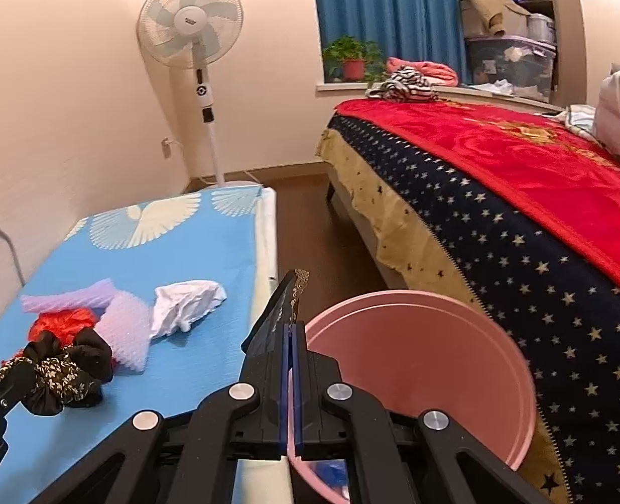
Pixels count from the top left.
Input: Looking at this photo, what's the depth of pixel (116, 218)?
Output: 570 mm
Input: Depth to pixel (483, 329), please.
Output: 295 mm
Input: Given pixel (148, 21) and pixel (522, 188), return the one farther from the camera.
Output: pixel (148, 21)
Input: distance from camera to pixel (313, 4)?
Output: 1191 mm
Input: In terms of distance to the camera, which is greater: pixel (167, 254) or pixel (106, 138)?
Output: pixel (106, 138)
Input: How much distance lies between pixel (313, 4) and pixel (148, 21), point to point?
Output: 809 mm
